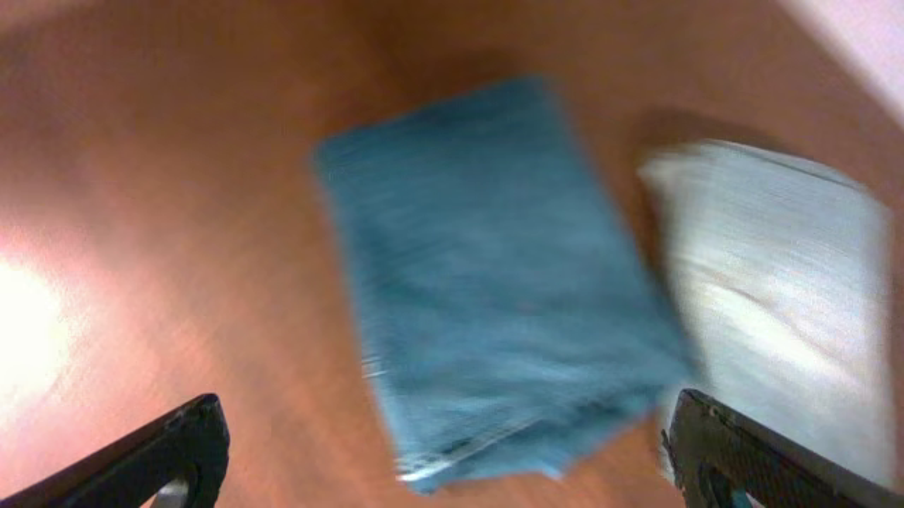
Is the dark blue cloth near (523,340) on the gripper's right or left side?
1) right
2) left
1

how far ahead along the gripper direction is the dark blue cloth
1) 14.2 centimeters
2) 21.4 centimeters
1

